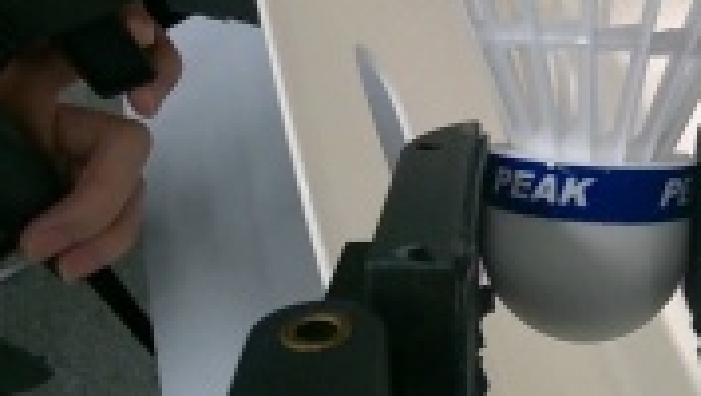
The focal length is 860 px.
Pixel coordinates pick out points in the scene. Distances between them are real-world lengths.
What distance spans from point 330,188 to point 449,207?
0.073 metres

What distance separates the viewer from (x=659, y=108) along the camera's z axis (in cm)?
7.7

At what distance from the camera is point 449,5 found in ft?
0.804

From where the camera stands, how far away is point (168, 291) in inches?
13.90

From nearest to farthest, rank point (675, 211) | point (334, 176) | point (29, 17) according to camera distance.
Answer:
point (675, 211), point (334, 176), point (29, 17)

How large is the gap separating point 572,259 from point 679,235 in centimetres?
1.2

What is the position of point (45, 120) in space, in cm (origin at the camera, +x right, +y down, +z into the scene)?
(-9.0, -2.4, 27.9)

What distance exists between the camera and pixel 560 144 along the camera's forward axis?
0.261 ft

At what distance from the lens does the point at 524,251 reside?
85 millimetres

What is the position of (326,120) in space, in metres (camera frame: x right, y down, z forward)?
(-0.004, -0.015, 0.166)

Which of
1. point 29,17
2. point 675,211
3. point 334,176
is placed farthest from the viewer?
point 29,17

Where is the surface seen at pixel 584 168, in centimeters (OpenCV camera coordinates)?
(2.2, -0.3, 7.9)

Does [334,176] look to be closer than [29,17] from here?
Yes

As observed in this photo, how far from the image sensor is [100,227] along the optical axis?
27.7 centimetres

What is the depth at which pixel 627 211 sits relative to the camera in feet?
0.263

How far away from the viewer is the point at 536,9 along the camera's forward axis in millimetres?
73

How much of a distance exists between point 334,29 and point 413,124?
0.035 metres

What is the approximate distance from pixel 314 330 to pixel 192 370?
27.3 cm

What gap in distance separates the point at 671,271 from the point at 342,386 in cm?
4.1

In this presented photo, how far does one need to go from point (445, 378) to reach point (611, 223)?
0.022 meters

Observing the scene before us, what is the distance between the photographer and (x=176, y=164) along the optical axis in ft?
1.244
